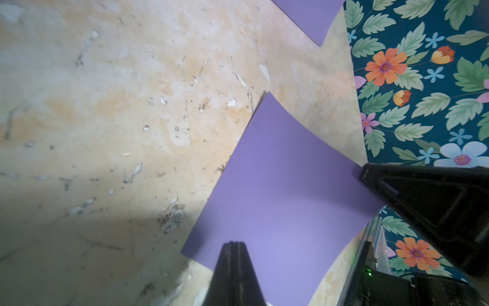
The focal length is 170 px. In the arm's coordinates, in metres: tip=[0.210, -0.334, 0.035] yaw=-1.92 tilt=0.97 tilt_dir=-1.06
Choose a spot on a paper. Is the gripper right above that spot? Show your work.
Paper: at (280, 190)
Where the gripper would land: (212, 241)
Error right in the image: about 0.062 m
Error up in the image: about 0.030 m
Image right, in the arm's axes = (cos(yaw), sin(yaw)) = (cos(-1.92), sin(-1.92)) = (-0.342, -0.940)
Image up, in the arm's axes = (-sin(yaw), cos(yaw)) = (0.940, -0.342)
Move = error right * image right + error up * image up = 0.062 * (-0.342, -0.940) + 0.030 * (0.940, -0.342) = (0.007, -0.069) m
Target = tip + move = (0.210, -0.334) + (0.007, -0.069) = (0.217, -0.403) m
Distance to move = sqrt(0.007^2 + (-0.069)^2) = 0.069 m
Lined up (within 0.02 m)? 0.069 >= 0.02, so no
